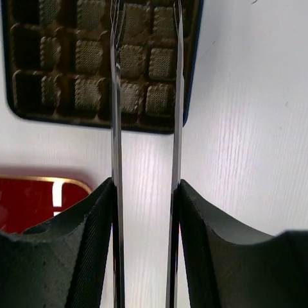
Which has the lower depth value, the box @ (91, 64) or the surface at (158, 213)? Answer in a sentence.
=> Of the box @ (91, 64) and the surface at (158, 213), nearest the camera position is the box @ (91, 64).
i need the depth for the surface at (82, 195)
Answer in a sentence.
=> The depth of the surface at (82, 195) is 32.5cm.
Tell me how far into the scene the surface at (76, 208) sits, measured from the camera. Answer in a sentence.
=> Seen from the camera, the surface at (76, 208) lies at a depth of 9.6cm.
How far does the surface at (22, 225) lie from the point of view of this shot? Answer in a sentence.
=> The depth of the surface at (22, 225) is 34.5cm.
